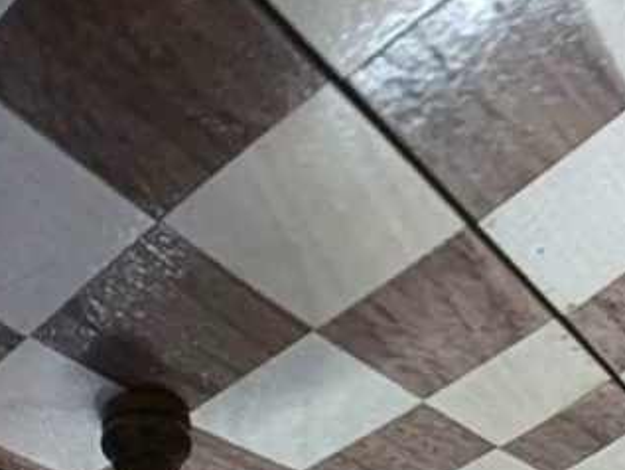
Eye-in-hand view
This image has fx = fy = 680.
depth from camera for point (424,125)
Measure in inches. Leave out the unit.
3.1
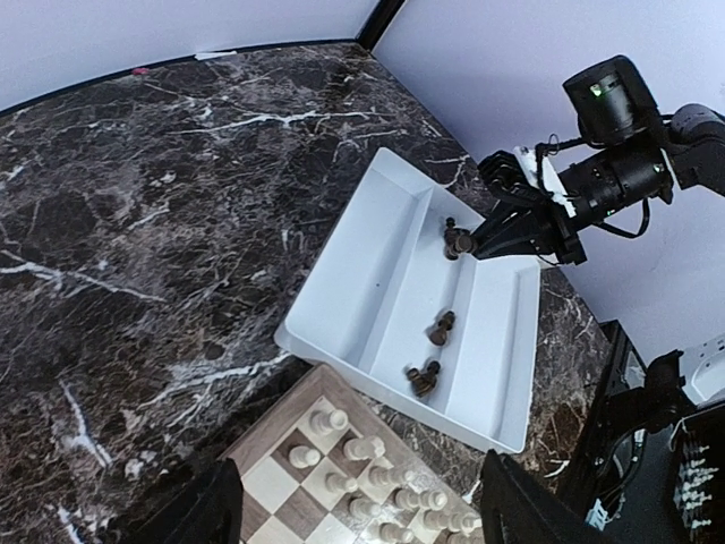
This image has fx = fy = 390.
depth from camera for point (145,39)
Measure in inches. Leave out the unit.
14.6
